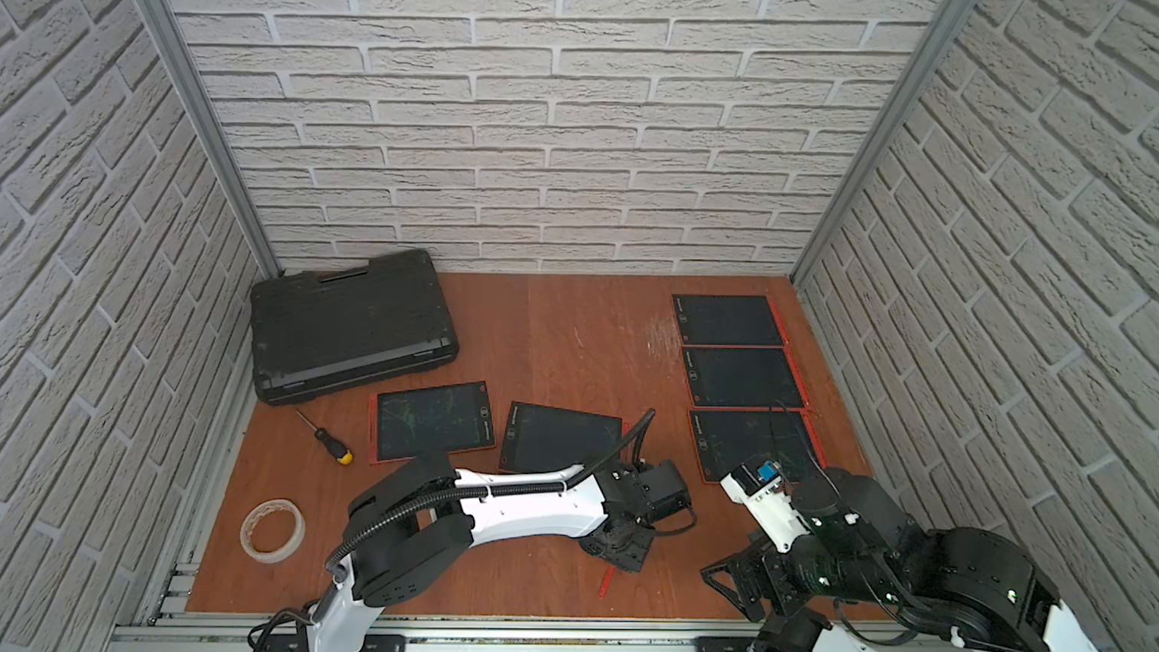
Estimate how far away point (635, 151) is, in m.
1.04
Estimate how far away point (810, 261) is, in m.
1.20
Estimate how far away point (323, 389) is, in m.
1.00
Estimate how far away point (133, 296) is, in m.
0.80
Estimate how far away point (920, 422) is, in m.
0.90
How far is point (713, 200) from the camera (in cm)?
111.8
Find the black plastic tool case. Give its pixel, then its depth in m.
(388, 315), 1.078 m
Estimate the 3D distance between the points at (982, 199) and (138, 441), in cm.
127.6
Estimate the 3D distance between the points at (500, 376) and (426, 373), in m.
0.14
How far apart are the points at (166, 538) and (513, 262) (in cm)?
83.0
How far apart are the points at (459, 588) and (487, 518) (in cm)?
39.9
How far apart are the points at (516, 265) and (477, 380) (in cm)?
32.0
